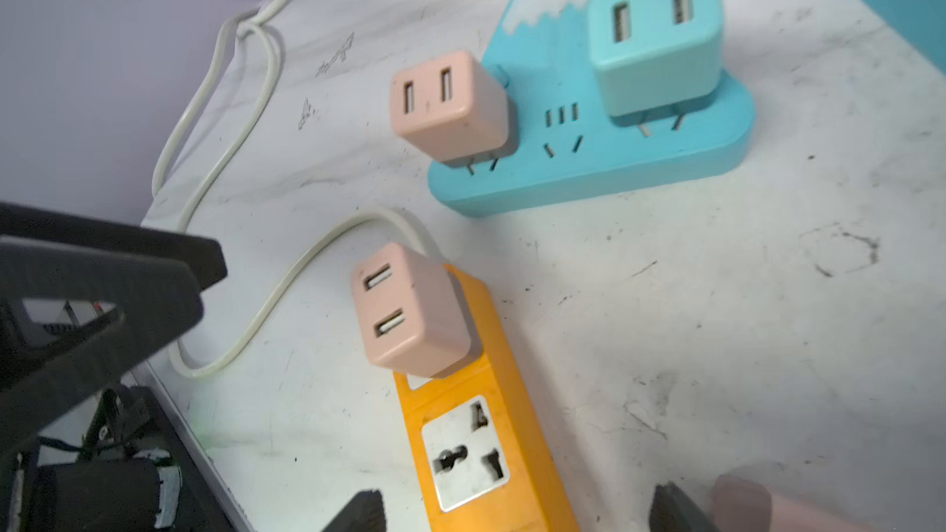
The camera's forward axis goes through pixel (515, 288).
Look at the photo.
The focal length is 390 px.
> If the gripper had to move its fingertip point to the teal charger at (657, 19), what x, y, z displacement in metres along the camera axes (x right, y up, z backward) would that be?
(0.045, 0.127, -0.027)
